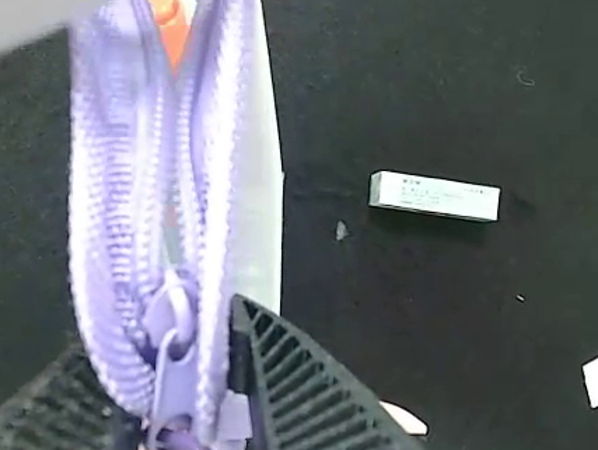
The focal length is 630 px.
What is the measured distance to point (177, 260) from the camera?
0.378 feet

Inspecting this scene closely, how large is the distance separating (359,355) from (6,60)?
0.213 metres

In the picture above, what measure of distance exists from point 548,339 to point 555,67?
135 millimetres

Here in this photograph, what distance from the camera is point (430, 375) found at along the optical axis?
310 mm

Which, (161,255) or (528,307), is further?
(528,307)

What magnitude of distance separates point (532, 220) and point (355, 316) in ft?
0.332

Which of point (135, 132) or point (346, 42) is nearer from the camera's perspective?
point (135, 132)

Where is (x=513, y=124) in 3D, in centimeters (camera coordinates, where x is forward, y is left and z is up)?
(32.7, -10.6, 5.0)

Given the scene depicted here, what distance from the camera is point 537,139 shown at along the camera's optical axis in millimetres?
329

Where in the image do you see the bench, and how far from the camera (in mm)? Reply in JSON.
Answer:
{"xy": [497, 31], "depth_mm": 329}

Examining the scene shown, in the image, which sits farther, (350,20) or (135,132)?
(350,20)

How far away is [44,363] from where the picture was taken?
274 millimetres

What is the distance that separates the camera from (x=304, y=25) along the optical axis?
0.310 m

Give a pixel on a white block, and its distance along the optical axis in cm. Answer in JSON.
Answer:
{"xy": [434, 194], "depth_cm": 30.4}

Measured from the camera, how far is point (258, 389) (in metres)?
0.104

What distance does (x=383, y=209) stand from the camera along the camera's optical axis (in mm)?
311

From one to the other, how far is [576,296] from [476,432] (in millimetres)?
83

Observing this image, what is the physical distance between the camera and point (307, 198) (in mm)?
304

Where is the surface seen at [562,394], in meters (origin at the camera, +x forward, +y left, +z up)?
(0.322, -0.126, -0.082)
